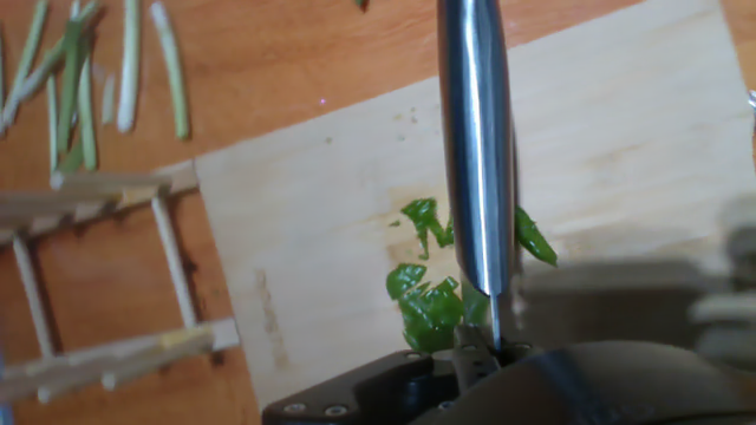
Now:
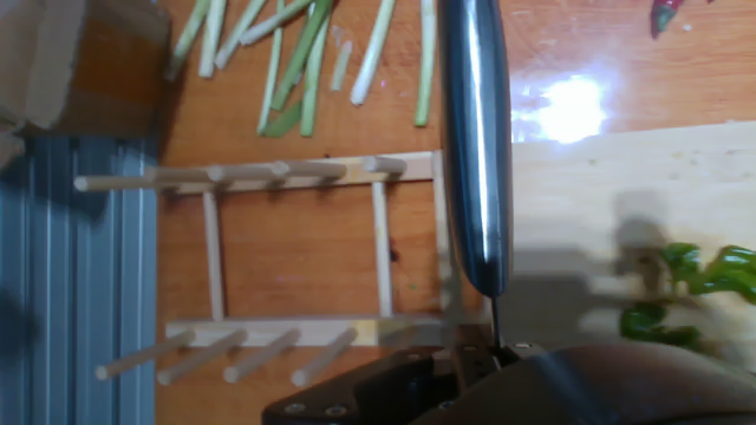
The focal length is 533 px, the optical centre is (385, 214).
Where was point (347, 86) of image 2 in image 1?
[115, 116]
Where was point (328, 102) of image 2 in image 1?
[105, 134]
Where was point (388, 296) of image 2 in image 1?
[188, 308]
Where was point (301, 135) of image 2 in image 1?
[87, 169]
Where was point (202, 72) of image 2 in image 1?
out of view
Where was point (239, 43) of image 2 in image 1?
[19, 97]
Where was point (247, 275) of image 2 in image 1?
[72, 312]
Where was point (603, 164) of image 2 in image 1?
[338, 140]
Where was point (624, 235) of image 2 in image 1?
[373, 203]
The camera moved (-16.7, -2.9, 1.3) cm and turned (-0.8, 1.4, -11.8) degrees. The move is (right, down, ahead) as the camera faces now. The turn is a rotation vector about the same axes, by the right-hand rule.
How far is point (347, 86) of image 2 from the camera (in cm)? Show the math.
Same point in image 1: (115, 116)
Lens distortion: small
Corrected for the turn = (115, 116) rotated by (0.8, -1.4, 11.8) degrees = (125, 52)
Shift in x = 125 − 347 = -222 px
Pixels from centre = 125 − 385 = -260 px
Depth = (focal length × move right − pixels from centre × move ahead) / shift = (533 × (-16.7) − (-260) × 1.3) / (-222) = (-8901.1 − (-338)) / (-222) = -8563.1 / (-222) = 38.6 cm
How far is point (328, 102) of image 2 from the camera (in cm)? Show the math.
Same point in image 1: (105, 134)
Lens distortion: small
Corrected for the turn = (105, 134) rotated by (0.8, -1.4, 11.8) degrees = (111, 67)
Shift in x = 111 − 328 = -217 px
Pixels from centre = 111 − 385 = -274 px
Depth = (focal length × move right − pixels from centre × move ahead) / shift = (533 × (-16.7) − (-274) × 1.3) / (-217) = (-8901.1 − (-356.2)) / (-217) = -8544.9 / (-217) = 39.4 cm
